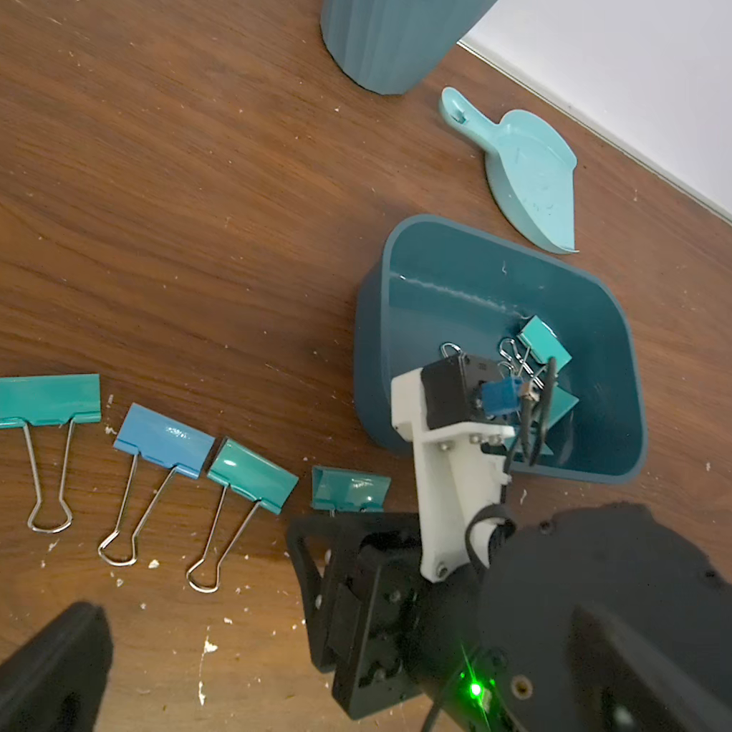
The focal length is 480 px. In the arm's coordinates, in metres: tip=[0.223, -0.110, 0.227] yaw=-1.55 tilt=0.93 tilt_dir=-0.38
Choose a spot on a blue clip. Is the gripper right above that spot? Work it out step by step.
Blue clip: pixel (151, 437)
Spot straight below the gripper: (157, 550)
Gap right in the image ≈ -0.012 m
Gap up in the image ≈ 0.057 m
Image right, in the arm's axes = (cos(yaw), sin(yaw)) = (cos(-1.55), sin(-1.55)) = (0.021, -1.000)
Image up, in the arm's axes = (-sin(yaw), cos(yaw)) = (1.000, 0.021)
Move = gap right × image right + gap up × image up = -0.012 × (0.021, -1.000) + 0.057 × (1.000, 0.021) = (0.057, 0.013) m
Goal = tip + move = (0.223, -0.110) + (0.057, 0.013) = (0.280, -0.097) m
Length of the move = √(0.057² + 0.013²) = 0.058 m
Lined up (within 0.02 m)? 0.058 ≥ 0.02, so no
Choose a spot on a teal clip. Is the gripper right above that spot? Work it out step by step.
Teal clip: pixel (241, 470)
Spot straight below the gripper: (157, 550)
Gap right in the image ≈ 0.043 m
Gap up in the image ≈ 0.041 m
Image right, in the arm's axes = (cos(yaw), sin(yaw)) = (cos(-1.55), sin(-1.55)) = (0.021, -1.000)
Image up, in the arm's axes = (-sin(yaw), cos(yaw)) = (1.000, 0.021)
Move = gap right × image right + gap up × image up = 0.043 × (0.021, -1.000) + 0.041 × (1.000, 0.021) = (0.042, -0.042) m
Goal = tip + move = (0.223, -0.110) + (0.042, -0.042) = (0.265, -0.152) m
Length of the move = √(0.042² + (-0.042)²) = 0.059 m
Lined up (within 0.02 m)? 0.059 ≥ 0.02, so no
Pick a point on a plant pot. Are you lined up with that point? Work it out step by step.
Plant pot: pixel (395, 23)
Spot straight below the gripper: (157, 550)
Gap right in the image ≈ 0.128 m
Gap up in the image ≈ 0.362 m
Image right, in the arm's axes = (cos(yaw), sin(yaw)) = (cos(-1.55), sin(-1.55)) = (0.021, -1.000)
Image up, in the arm's axes = (-sin(yaw), cos(yaw)) = (1.000, 0.021)
Move = gap right × image right + gap up × image up = 0.128 × (0.021, -1.000) + 0.362 × (1.000, 0.021) = (0.365, -0.120) m
Goal = tip + move = (0.223, -0.110) + (0.365, -0.120) = (0.588, -0.230) m
Length of the move = √(0.365² + (-0.120)²) = 0.384 m
Lined up (within 0.02 m)? 0.384 ≥ 0.02, so no
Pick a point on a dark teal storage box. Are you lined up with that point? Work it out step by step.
Dark teal storage box: pixel (456, 286)
Spot straight below the gripper: (157, 550)
Gap right in the image ≈ 0.229 m
Gap up in the image ≈ 0.195 m
Image right, in the arm's axes = (cos(yaw), sin(yaw)) = (cos(-1.55), sin(-1.55)) = (0.021, -1.000)
Image up, in the arm's axes = (-sin(yaw), cos(yaw)) = (1.000, 0.021)
Move = gap right × image right + gap up × image up = 0.229 × (0.021, -1.000) + 0.195 × (1.000, 0.021) = (0.200, -0.225) m
Goal = tip + move = (0.223, -0.110) + (0.200, -0.225) = (0.423, -0.335) m
Length of the move = √(0.200² + (-0.225)²) = 0.301 m
Lined up (within 0.02 m)? 0.301 ≥ 0.02, so no
